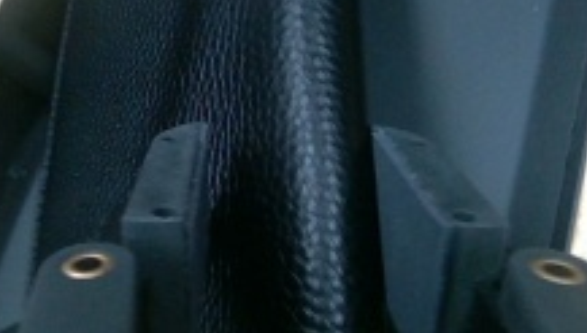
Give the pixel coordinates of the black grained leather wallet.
x=252, y=20
